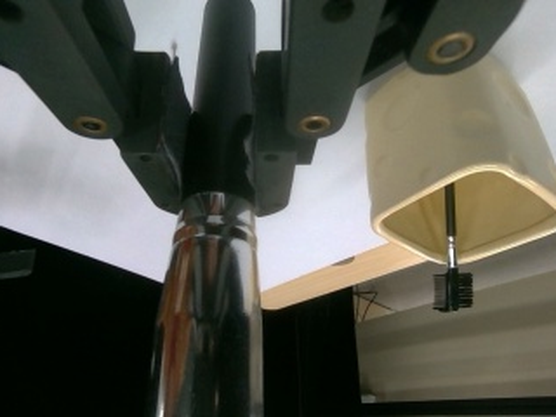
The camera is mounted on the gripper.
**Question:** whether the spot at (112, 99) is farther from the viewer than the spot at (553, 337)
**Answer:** nope

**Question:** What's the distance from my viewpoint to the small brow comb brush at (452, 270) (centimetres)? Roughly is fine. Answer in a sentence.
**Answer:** The distance from the camera to the small brow comb brush at (452, 270) is 24 cm.

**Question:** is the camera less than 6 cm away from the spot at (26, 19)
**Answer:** yep

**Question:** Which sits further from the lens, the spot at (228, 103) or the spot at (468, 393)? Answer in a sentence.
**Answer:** Of the two, the spot at (468, 393) and the spot at (228, 103), the farther is the spot at (468, 393).

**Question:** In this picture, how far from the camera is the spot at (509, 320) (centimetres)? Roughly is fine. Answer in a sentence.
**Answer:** The spot at (509, 320) appears at a camera distance of 133 cm.

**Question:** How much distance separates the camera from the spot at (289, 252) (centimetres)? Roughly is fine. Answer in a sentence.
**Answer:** Relative to the camera, the spot at (289, 252) sits at a depth of 48 cm.

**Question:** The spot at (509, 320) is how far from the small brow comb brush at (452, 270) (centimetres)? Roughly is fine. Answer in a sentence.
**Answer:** The real-world distance between the small brow comb brush at (452, 270) and the spot at (509, 320) is approximately 134 cm.

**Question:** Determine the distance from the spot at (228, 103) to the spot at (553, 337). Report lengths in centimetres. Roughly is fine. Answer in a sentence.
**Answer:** The direct distance between the spot at (228, 103) and the spot at (553, 337) works out to 148 cm.

